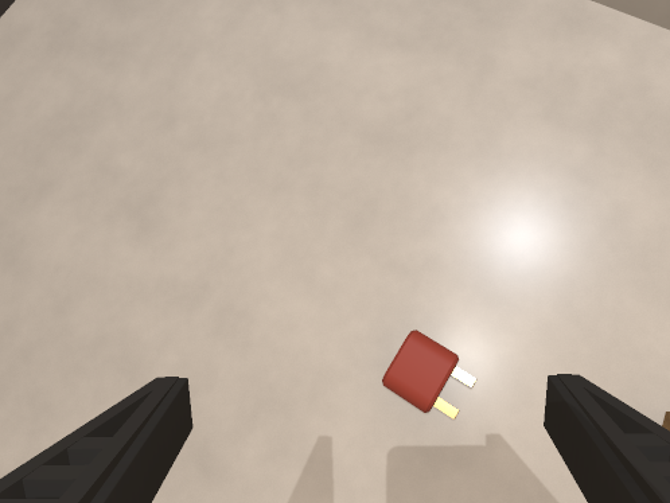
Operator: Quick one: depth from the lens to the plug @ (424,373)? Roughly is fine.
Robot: In camera coordinates, the plug @ (424,373) has a depth of 12 inches.
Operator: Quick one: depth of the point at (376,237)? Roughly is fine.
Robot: In camera coordinates, the point at (376,237) has a depth of 14 inches.
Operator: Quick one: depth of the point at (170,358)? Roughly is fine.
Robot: In camera coordinates, the point at (170,358) has a depth of 15 inches.
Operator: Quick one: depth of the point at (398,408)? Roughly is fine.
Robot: In camera coordinates, the point at (398,408) has a depth of 13 inches.
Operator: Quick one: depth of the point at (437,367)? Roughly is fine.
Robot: In camera coordinates, the point at (437,367) has a depth of 12 inches.
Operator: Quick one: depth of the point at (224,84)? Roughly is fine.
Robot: In camera coordinates, the point at (224,84) has a depth of 17 inches.
